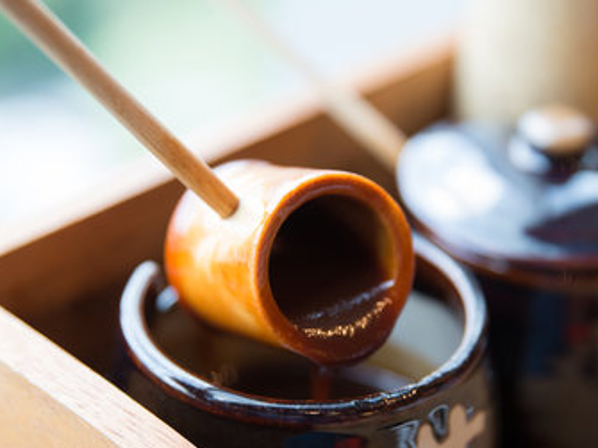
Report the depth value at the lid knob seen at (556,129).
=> Approximately 0.480 metres
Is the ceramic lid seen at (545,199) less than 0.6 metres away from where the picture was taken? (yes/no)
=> Yes
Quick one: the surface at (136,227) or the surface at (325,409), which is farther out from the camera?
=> The surface at (136,227)
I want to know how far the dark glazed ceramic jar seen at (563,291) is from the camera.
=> Approximately 0.454 metres
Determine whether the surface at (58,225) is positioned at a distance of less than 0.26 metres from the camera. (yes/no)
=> No
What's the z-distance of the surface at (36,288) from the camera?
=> Approximately 0.453 metres
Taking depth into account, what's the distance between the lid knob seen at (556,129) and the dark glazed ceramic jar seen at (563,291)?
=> Approximately 0.055 metres
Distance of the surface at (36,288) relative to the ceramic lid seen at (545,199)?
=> Approximately 0.146 metres
